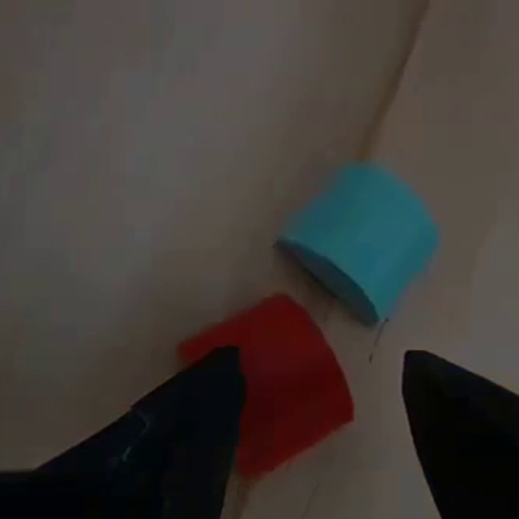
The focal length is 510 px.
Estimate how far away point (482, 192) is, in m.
0.154
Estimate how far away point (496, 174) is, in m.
0.156
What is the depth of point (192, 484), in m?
0.072
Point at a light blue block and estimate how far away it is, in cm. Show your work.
Position in the image: (361, 237)
Opposite edges: (325, 284), (411, 190)
Size in the image = √((411 - 325)² + (284 - 190)²) = 127 px
Actual size ≈ 3.2 cm
Depth = focal length · actual size / size in the image = 510 · 3.2 / 127 = 12.9 cm
